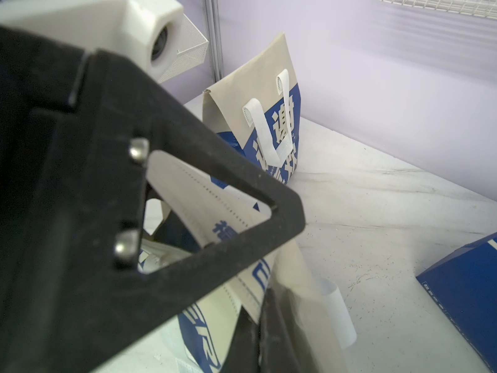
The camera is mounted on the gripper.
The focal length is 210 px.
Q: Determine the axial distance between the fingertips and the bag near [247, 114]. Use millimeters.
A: 232
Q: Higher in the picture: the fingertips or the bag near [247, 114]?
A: the bag near [247, 114]
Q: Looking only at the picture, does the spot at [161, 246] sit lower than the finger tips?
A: no
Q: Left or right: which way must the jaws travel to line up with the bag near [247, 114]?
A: left
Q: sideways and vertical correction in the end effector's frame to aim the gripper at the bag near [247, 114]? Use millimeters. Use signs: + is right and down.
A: -16, -37
